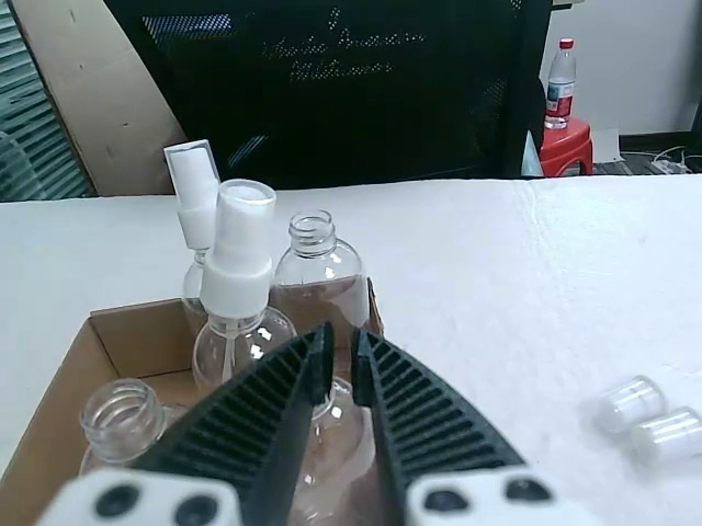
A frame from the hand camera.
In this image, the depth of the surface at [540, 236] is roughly 0.407 m.
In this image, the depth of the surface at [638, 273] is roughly 0.359 m.
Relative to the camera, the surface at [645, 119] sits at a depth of 2.163 m.
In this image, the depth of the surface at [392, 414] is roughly 0.102 m.
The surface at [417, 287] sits 0.366 m from the camera.
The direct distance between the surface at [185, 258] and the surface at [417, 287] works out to 0.203 m.
